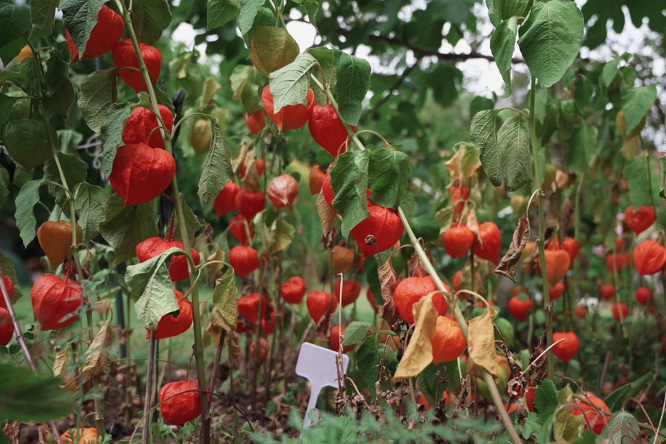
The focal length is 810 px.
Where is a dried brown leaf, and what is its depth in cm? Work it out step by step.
Position in the image: (419, 341)
Edge pixels: (408, 378), (434, 292)
Apparent span = √((434 − 408)² + (378 − 292)²) = 90 px
Physical span ≈ 6.9 cm
Depth = focal length × physical span ÷ apparent span = 810 × 6.9 ÷ 90 = 62.1 cm
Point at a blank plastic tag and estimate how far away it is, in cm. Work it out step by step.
Position in the image: (318, 373)
Edge pixels: (306, 428), (323, 347)
Apparent span = √((323 − 306)² + (428 − 347)²) = 83 px
Physical span ≈ 8.7 cm
Depth = focal length × physical span ÷ apparent span = 810 × 8.7 ÷ 83 = 84.9 cm
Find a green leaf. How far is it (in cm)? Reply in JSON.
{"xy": [16, 392], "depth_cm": 53.7}
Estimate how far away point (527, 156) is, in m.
0.736
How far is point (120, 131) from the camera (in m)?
0.676
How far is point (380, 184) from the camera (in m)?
0.712
